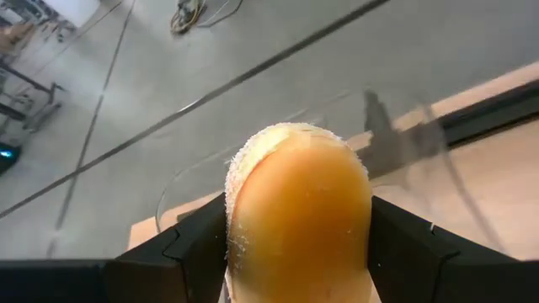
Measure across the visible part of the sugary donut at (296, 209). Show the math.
Real size ≈ 4.5 cm
Edge pixels: (226, 212), (370, 212)
Apparent size = 370 - 226 = 144 px
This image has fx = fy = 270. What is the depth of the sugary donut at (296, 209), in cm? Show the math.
Depth = focal length * real size / apparent size = 270 * 4.5 / 144 = 8.4 cm
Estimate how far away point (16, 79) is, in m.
3.975
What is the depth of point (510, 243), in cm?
16.7
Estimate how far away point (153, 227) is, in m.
0.333
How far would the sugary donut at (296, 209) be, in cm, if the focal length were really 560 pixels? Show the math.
Depth = focal length * real size / apparent size = 560 * 4.5 / 144 = 17.5 cm
